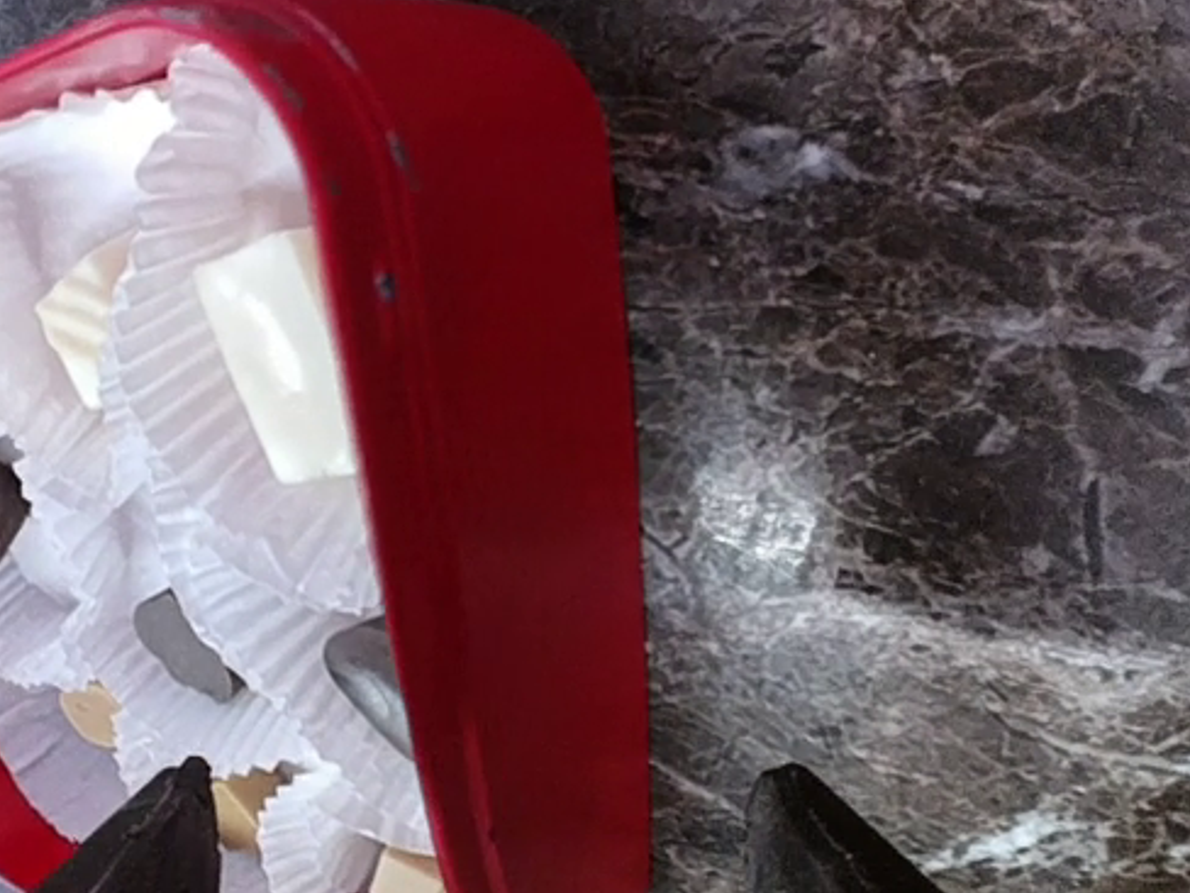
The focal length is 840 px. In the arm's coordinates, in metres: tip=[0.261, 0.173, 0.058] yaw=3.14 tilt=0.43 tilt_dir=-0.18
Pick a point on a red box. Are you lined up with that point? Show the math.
Red box: pixel (445, 128)
Where the gripper would land: (481, 816)
Error right in the picture ≈ -0.004 m
Error up in the picture ≈ 0.078 m
Picture right, in the arm's axes = (cos(yaw), sin(yaw)) = (cos(3.14), sin(3.14)) = (-1.000, 0.002)
Picture up, in the arm's axes = (-sin(yaw), cos(yaw)) = (-0.002, -1.000)
Move = error right · picture right + error up · picture up = -0.004 · (-1.000, 0.002) + 0.078 · (-0.002, -1.000) = (0.004, -0.078) m
Goal = tip + move = (0.261, 0.173) + (0.004, -0.078) = (0.265, 0.095) m
Distance to move = √(0.004² + (-0.078)²) = 0.078 m
Lined up (within 0.02 m)? 0.078 ≥ 0.02, so no
